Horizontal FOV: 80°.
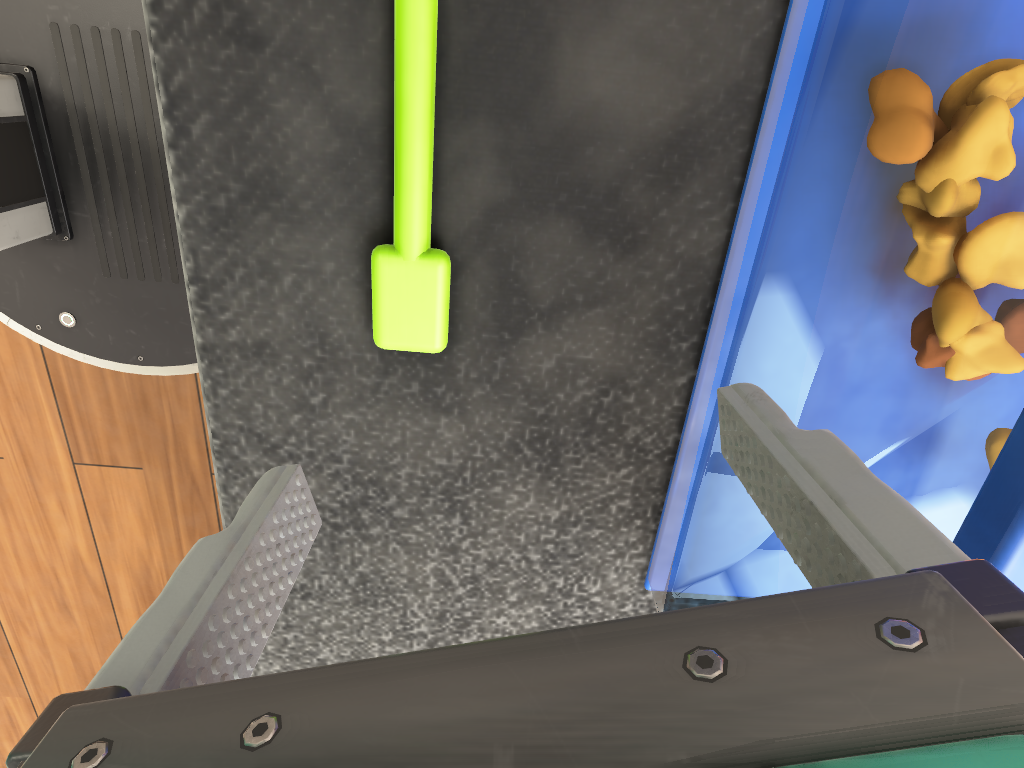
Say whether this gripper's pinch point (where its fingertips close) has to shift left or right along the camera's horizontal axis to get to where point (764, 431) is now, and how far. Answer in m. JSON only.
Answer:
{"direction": "right", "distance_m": 0.055}

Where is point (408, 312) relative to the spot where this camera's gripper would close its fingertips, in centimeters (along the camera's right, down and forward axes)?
(-4.6, -5.2, 11.0)

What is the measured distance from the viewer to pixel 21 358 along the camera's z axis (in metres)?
1.146

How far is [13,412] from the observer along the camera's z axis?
1.198 meters

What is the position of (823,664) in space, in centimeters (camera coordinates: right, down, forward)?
(3.2, 2.9, 6.3)

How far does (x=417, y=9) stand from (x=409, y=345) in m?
0.133

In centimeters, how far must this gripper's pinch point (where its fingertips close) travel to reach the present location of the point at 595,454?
16.7

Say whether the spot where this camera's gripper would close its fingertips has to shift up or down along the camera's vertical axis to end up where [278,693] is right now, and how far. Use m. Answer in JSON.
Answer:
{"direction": "down", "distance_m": 0.018}

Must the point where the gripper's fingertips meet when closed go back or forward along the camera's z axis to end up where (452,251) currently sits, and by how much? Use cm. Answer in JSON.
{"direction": "forward", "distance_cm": 11.2}

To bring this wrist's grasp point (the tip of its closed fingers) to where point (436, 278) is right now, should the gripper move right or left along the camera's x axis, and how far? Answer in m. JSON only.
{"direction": "left", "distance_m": 0.033}

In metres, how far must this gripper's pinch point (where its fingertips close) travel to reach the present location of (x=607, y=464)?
0.173

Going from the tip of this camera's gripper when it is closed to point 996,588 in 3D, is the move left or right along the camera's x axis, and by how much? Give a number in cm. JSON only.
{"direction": "right", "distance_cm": 6.5}

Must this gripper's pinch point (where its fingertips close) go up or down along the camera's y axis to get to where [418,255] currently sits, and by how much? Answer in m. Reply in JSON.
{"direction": "up", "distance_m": 0.075}

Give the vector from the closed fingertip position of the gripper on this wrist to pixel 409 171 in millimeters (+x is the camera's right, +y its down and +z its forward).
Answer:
(-41, -106, 82)

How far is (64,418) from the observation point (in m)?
1.203

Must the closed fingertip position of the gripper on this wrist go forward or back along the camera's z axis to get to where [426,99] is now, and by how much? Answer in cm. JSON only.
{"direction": "forward", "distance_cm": 7.2}

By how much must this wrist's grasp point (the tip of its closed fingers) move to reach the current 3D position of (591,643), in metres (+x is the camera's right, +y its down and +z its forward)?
(0.010, 0.011, -0.092)

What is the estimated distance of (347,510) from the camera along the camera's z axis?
13.43 inches
